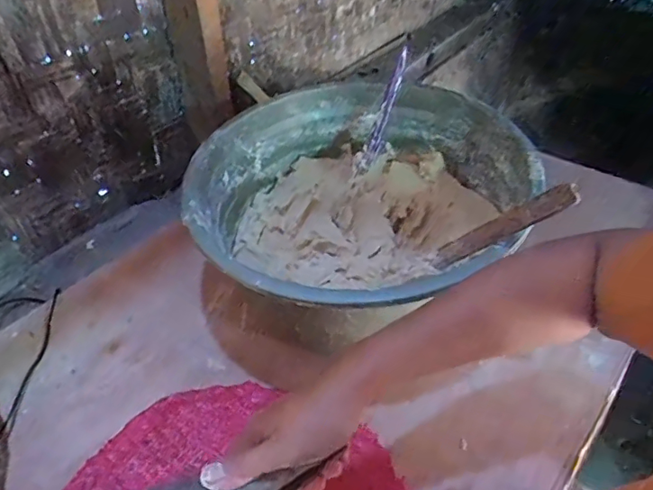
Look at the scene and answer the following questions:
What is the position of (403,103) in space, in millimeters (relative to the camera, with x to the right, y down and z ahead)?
(111, -206, 753)

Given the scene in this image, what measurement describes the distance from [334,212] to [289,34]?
591 mm

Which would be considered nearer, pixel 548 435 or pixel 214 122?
pixel 548 435

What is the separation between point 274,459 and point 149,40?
787 millimetres

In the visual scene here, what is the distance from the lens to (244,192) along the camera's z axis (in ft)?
2.487

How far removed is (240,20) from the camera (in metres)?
1.028

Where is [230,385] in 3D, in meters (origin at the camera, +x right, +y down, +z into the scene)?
(-0.114, 0.167, 0.615)

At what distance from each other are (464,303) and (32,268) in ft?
2.525

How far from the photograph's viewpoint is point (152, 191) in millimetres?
1023

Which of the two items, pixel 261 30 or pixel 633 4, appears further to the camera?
pixel 633 4

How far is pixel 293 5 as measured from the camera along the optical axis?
111.6 cm

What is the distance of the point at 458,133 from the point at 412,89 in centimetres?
9.0

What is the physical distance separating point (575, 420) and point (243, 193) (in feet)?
1.677

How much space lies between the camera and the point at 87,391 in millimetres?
617

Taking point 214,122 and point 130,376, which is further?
point 214,122

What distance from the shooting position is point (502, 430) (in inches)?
21.41

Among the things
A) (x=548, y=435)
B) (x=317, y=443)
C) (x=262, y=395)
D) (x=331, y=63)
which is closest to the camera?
(x=317, y=443)

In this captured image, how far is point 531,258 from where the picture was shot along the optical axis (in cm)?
41.8

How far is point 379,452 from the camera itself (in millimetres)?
530

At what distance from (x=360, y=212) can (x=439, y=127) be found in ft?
0.567

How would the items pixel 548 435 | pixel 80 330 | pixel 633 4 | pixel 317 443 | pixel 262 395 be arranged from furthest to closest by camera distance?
1. pixel 633 4
2. pixel 80 330
3. pixel 262 395
4. pixel 548 435
5. pixel 317 443

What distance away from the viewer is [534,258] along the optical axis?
16.42 inches

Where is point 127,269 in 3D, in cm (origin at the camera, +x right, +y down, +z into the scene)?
(-28.4, 3.5, 74.4)
